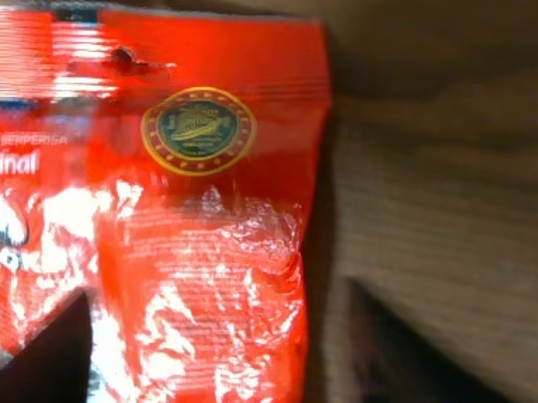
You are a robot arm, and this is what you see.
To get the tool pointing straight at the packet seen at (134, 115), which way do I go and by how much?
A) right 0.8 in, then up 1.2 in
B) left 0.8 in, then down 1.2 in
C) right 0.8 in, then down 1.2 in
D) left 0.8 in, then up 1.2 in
D)
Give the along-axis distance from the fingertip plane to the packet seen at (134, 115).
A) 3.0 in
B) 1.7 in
B)
